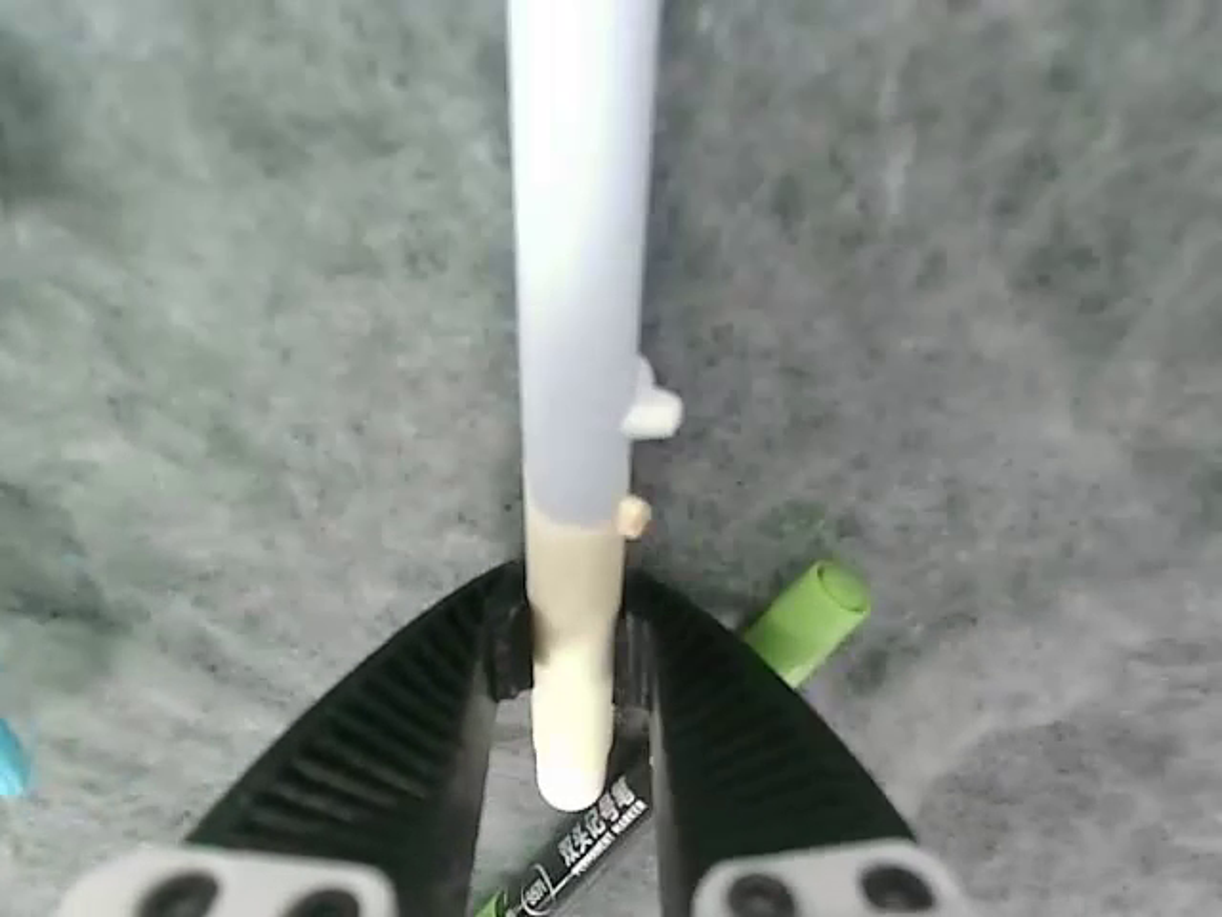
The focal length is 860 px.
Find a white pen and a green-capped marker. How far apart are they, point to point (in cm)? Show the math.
White pen: at (577, 287), depth ~ 7.7 cm
Green-capped marker: at (802, 619), depth ~ 10.8 cm
Gap across the image ~ 4.4 cm
Depth gap = 10.8 - 7.7 = 3.1 cm
Straight-line distance = sqrt(gap across the image**2 + depth gap**2) = sqrt(4.4**2 + 3.1**2) = 5.4 cm
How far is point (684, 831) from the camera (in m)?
0.084
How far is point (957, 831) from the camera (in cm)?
14.2
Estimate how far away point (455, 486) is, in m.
0.103
